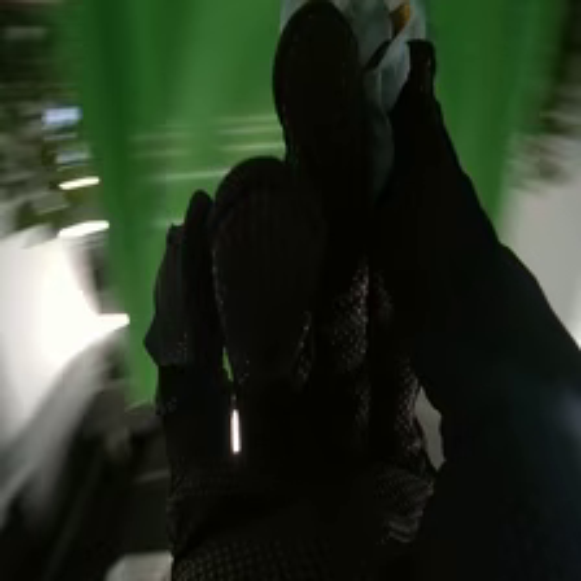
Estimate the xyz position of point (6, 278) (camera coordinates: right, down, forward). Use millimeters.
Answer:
(-2373, -45, 2408)

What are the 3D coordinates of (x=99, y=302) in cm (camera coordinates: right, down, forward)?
(-231.0, 9.2, 347.4)

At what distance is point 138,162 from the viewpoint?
1.233 metres

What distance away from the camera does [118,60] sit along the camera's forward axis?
1.145 metres

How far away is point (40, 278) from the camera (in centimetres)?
272.3

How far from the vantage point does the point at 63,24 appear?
42.81 inches

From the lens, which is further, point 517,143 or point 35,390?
point 35,390

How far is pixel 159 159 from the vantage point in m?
1.244

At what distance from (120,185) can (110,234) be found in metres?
0.139

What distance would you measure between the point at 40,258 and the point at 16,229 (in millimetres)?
369

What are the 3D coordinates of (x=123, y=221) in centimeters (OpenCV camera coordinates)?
(-74.7, -16.5, 127.9)

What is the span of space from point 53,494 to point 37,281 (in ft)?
3.837

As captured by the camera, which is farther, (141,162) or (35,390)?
(35,390)

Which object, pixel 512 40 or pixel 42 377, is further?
pixel 42 377

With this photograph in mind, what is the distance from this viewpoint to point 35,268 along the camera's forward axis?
2668 millimetres

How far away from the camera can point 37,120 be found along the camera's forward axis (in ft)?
7.407

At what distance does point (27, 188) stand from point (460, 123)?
3042 millimetres

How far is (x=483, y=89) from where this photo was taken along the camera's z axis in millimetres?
1160

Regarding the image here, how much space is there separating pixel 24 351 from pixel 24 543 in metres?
0.932

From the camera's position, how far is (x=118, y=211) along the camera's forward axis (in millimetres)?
1266

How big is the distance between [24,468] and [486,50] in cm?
369.7
